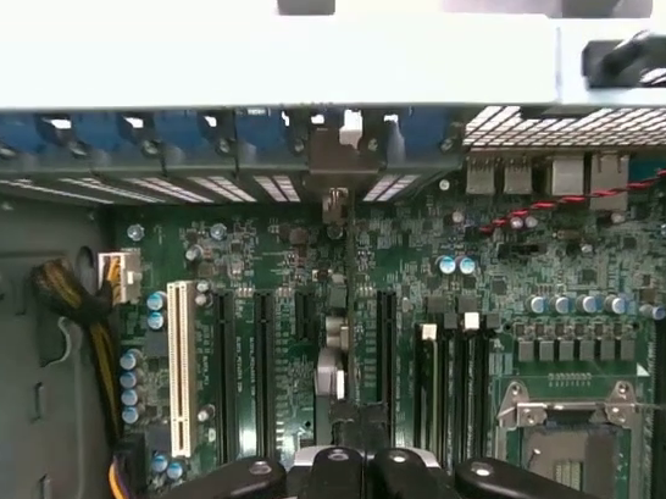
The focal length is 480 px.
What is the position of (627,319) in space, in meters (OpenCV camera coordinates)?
(0.151, 0.036, 0.245)

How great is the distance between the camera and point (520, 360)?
0.238 m

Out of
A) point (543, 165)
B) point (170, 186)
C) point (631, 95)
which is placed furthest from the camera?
point (543, 165)

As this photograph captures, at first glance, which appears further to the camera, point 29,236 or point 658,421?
point 658,421

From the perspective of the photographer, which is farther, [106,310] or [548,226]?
[548,226]

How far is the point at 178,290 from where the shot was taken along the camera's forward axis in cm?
23.1

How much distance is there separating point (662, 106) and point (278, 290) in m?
0.179

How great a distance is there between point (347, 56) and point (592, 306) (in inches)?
7.94

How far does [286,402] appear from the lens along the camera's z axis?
0.242 meters

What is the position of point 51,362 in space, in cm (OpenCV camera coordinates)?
(-11.7, 4.7, 19.4)

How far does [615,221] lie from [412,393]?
131mm

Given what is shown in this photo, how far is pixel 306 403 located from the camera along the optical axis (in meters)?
0.242

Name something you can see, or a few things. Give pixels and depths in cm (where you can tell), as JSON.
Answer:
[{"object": "CPU socket", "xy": [566, 419], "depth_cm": 24.3}, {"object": "gpu", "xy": [331, 382]}]

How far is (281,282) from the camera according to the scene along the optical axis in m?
0.242

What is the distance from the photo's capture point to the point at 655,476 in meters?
0.245

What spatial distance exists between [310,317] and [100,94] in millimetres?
164

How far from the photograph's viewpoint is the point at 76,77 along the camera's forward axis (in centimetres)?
9.1

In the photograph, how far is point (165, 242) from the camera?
241mm
